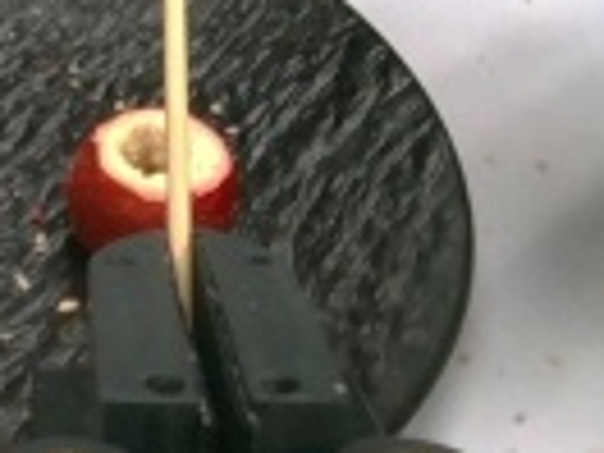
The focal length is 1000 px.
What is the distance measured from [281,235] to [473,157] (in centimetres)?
7.7

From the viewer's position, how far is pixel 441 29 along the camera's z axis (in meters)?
0.297

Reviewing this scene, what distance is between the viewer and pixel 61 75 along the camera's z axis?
21.8 cm

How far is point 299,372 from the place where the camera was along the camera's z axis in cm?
8.1

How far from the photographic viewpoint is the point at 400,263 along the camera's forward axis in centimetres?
18.8

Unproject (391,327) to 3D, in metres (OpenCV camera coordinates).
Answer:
(0.014, 0.017, 0.175)

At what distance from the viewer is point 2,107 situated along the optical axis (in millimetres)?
205

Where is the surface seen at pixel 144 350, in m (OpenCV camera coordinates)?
(-0.014, 0.010, 0.084)

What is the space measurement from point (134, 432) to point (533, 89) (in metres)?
0.227

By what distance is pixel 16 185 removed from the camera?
18.8cm

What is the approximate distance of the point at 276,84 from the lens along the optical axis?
0.227 m

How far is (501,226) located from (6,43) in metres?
0.119

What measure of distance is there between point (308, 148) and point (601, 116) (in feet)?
0.341

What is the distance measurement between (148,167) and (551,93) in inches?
5.60

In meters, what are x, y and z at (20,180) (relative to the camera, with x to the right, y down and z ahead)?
(-0.055, -0.009, 0.190)

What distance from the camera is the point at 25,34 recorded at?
22.5cm

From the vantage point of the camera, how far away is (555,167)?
0.262m
